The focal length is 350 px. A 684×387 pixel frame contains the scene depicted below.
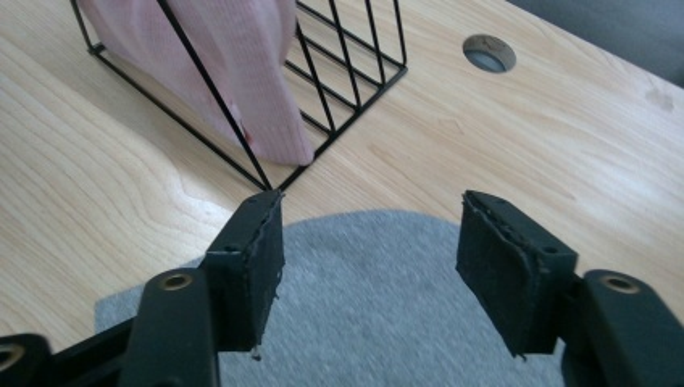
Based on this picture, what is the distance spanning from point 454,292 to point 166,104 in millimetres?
233

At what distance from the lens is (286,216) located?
222 mm

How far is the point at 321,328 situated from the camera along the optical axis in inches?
7.50

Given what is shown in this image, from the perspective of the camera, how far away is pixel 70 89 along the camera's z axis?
0.249 metres

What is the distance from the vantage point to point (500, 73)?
304 mm

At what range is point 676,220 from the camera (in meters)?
0.252

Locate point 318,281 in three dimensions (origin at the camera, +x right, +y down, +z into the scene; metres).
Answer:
(-0.013, 0.051, 0.202)

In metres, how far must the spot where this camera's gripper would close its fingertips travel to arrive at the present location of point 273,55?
0.095

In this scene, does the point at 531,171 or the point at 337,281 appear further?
the point at 531,171

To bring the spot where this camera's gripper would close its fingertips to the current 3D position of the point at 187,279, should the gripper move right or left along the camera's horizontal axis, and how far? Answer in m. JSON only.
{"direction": "left", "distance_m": 0.038}

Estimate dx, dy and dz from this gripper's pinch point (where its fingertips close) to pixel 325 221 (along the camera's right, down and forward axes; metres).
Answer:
(-0.019, 0.011, 0.101)

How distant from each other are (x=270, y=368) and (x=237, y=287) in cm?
13.3

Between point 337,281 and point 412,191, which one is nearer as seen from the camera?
point 337,281

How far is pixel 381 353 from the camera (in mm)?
187

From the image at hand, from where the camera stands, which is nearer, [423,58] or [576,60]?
[423,58]

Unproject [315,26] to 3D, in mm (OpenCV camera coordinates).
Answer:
(-22, -145, 303)

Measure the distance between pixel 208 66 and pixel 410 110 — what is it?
15.5 centimetres

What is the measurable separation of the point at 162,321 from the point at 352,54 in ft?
0.909

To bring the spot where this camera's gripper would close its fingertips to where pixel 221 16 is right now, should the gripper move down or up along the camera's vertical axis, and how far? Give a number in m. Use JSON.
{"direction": "up", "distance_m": 0.080}

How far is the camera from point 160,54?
0.183 metres

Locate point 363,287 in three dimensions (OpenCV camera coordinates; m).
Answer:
(0.013, 0.055, 0.203)

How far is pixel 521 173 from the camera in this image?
0.843 feet

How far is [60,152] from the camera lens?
0.226 m

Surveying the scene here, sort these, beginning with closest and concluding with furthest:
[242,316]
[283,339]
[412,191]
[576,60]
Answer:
[242,316] → [283,339] → [412,191] → [576,60]

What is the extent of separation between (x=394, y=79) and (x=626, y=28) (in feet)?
5.171

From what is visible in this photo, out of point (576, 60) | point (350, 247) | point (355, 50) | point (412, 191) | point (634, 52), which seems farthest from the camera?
point (634, 52)

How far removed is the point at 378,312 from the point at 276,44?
150mm
